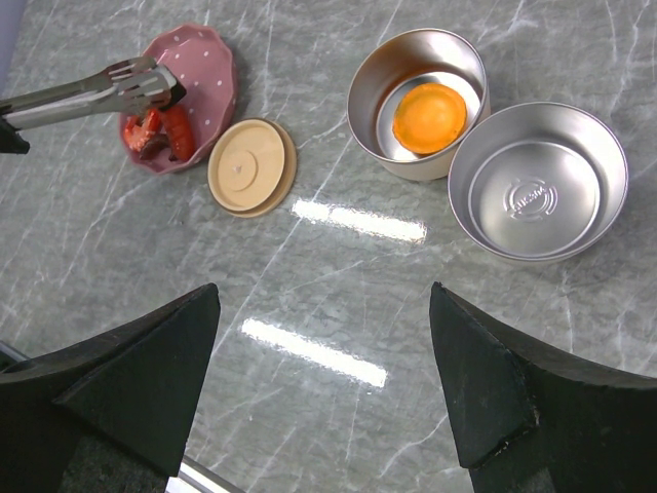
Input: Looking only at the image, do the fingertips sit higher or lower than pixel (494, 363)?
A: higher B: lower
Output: A
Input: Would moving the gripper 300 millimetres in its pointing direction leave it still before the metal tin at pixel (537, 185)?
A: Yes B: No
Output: B
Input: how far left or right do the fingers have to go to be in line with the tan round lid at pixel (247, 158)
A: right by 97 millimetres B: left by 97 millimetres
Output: B
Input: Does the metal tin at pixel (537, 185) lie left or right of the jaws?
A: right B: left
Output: A
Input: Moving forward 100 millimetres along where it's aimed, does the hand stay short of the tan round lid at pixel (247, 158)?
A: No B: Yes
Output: B
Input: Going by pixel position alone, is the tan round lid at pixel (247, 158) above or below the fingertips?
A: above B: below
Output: A
